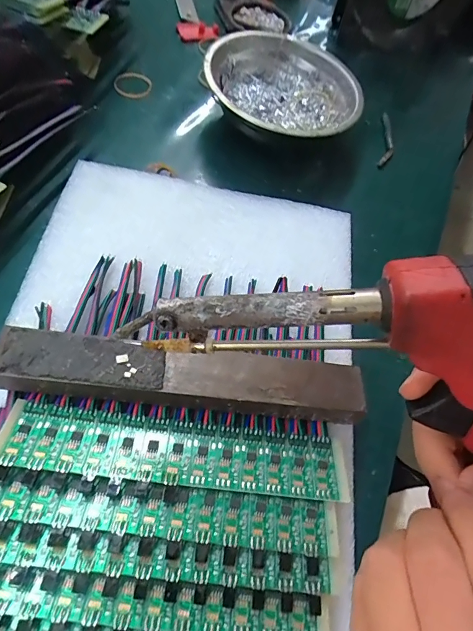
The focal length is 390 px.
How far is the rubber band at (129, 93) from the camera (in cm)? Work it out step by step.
Opposite edges: (113, 85), (152, 85)
Actual size ≈ 3.5 cm
Size in pixels = 152 − 113 = 39 px
Depth = focal length × actual size / size in pixels = 390 × 3.5 / 39 = 35.0 cm
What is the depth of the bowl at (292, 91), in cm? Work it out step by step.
Opposite edges: (202, 68), (363, 100)
Actual size ≈ 13.6 cm
Size in pixels = √((363 − 202)² + (100 − 68)²) = 164 px
Depth = focal length × actual size / size in pixels = 390 × 13.6 / 164 = 32.3 cm
